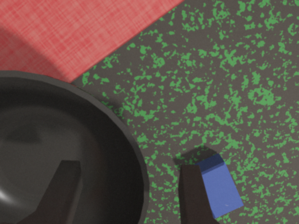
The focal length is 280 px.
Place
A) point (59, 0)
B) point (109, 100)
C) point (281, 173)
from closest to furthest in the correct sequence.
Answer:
point (59, 0) < point (109, 100) < point (281, 173)

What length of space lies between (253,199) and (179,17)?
14.5cm

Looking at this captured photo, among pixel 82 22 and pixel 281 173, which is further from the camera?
pixel 281 173

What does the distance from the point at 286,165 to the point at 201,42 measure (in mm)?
113

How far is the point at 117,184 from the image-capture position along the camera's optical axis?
0.593 feet

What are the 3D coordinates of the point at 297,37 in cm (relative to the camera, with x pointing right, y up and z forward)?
(9.3, 4.7, 17.9)

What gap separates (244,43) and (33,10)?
12.7 centimetres

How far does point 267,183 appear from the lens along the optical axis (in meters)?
0.212

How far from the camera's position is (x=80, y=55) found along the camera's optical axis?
0.171 metres

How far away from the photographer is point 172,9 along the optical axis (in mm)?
167

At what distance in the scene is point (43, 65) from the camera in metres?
0.170

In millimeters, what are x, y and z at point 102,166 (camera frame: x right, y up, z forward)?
(-30, -36, 186)

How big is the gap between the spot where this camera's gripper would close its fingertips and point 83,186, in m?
0.054

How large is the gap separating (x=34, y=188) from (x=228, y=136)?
13.6 cm

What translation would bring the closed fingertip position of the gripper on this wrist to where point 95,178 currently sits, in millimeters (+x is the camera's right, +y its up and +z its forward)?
(-26, -10, 36)

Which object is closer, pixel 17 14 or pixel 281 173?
pixel 17 14

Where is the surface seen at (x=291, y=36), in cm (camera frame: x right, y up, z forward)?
(8.9, 4.8, 17.9)

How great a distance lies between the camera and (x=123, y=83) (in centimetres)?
17.8

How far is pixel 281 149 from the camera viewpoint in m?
0.204

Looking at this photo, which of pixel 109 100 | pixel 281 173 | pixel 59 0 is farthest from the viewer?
pixel 281 173

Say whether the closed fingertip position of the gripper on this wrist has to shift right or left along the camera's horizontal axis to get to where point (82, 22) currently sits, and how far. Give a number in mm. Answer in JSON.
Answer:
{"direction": "left", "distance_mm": 28}

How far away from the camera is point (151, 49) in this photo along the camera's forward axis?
0.566 ft

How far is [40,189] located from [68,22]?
0.364 feet

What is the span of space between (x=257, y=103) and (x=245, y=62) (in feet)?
0.099

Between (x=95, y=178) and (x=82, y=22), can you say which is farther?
(x=95, y=178)

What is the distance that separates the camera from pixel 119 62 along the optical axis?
17.3 cm
